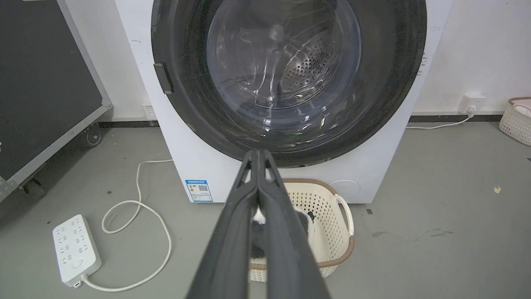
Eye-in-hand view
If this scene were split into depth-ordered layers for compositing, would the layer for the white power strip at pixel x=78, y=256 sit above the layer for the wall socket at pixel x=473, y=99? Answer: yes
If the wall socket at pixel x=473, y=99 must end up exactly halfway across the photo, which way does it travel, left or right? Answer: left
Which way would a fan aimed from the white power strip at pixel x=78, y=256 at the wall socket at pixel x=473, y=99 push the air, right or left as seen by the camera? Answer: right
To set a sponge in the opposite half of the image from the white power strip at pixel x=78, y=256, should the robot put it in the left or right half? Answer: right
